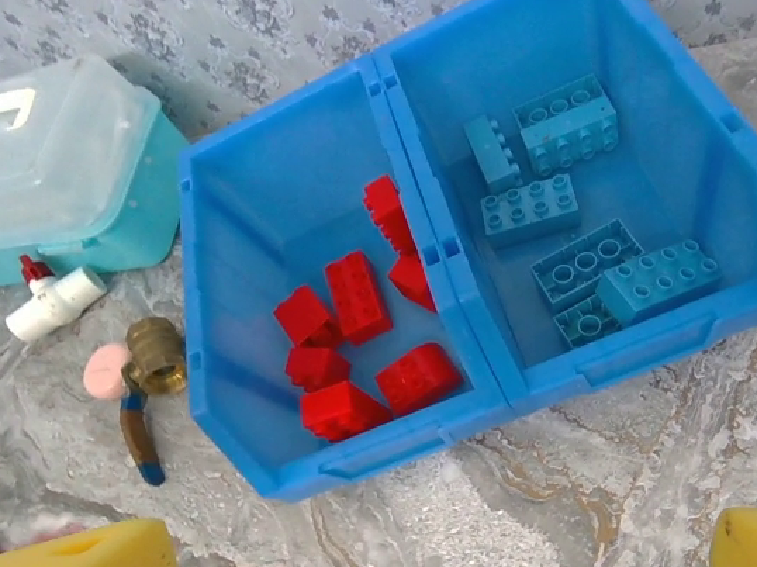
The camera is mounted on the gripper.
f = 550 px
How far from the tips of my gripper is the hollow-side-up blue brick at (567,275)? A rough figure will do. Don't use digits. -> Twenty-eight centimetres
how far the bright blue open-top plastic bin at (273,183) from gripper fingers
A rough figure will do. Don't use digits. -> Thirty-seven centimetres
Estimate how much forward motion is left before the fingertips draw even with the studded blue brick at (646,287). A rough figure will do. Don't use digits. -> Twenty-one centimetres
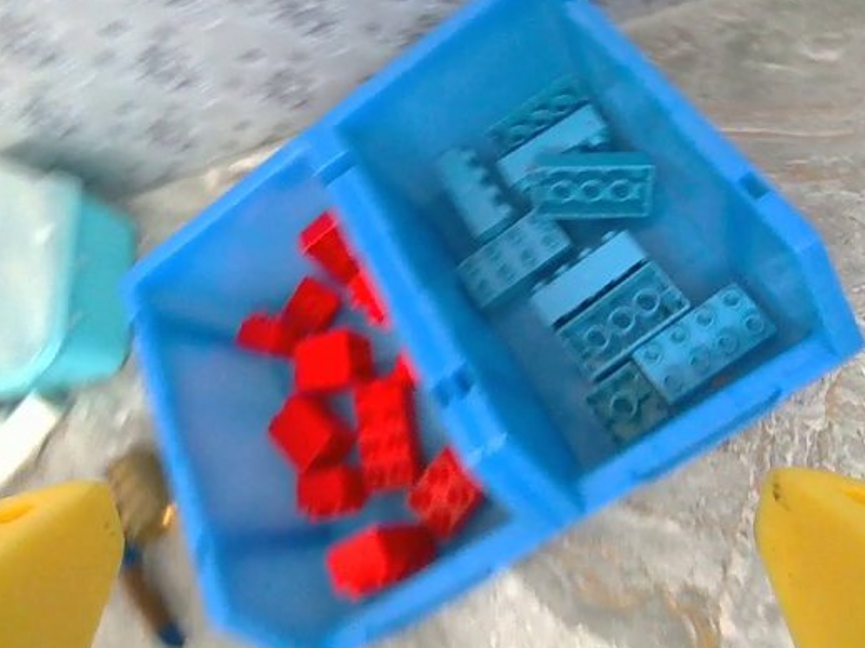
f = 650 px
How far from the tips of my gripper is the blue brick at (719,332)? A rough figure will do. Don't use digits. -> Twenty-seven centimetres
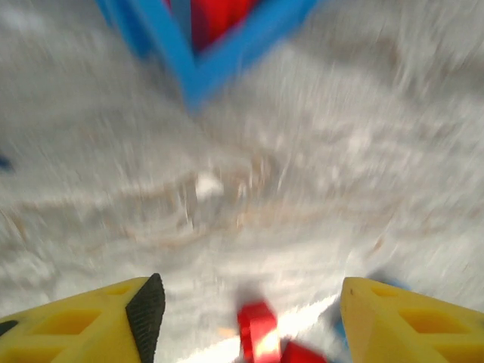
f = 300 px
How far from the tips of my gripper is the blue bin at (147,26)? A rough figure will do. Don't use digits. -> Twelve centimetres
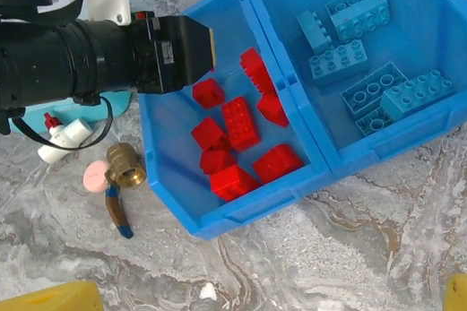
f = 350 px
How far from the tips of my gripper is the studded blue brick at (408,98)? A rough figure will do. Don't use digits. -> Twenty-eight centimetres
